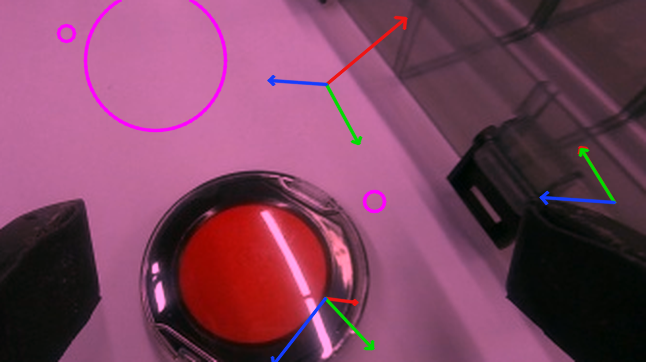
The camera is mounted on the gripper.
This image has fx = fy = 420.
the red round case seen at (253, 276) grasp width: 6.1cm
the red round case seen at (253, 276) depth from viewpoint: 11.6cm
